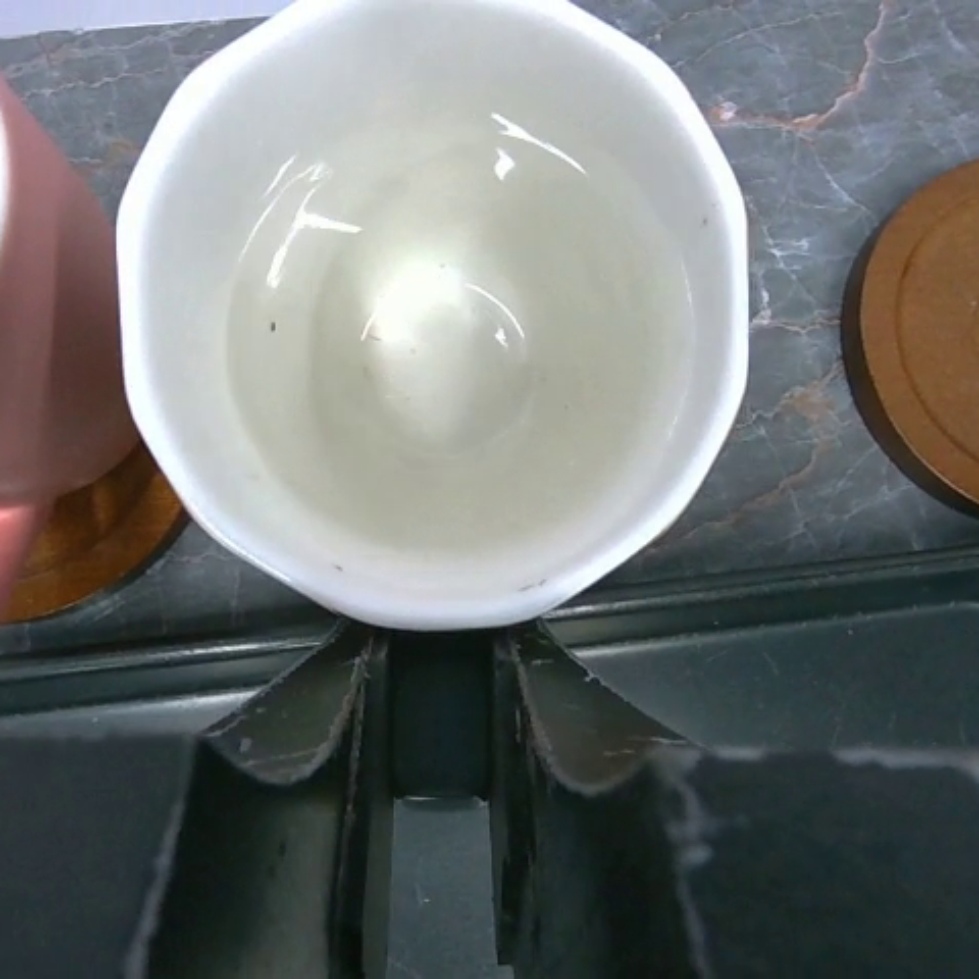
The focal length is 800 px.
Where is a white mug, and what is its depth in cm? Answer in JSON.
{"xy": [431, 235], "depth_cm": 14.9}
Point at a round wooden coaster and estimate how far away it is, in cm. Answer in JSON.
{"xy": [969, 311], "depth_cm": 22.7}
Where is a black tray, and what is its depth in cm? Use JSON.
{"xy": [953, 647], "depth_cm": 21.9}
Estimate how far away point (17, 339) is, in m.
0.123
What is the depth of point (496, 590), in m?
0.114
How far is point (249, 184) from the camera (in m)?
0.123
